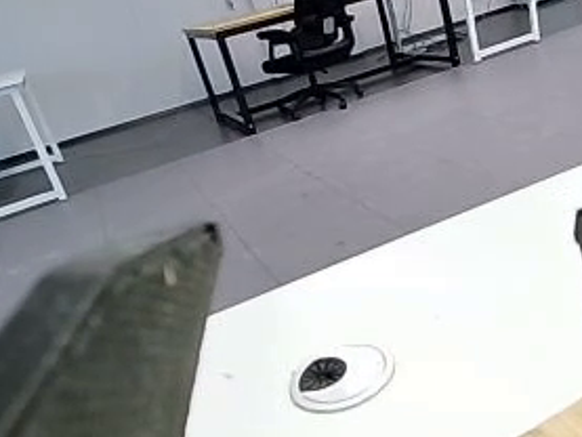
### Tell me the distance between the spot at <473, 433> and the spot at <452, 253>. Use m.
0.188 meters

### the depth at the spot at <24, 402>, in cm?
5.9 centimeters

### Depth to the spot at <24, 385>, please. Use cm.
6.0 centimeters

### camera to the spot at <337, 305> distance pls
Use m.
0.443 meters

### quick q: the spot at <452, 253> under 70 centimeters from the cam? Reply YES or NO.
YES

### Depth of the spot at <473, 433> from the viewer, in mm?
302 millimeters

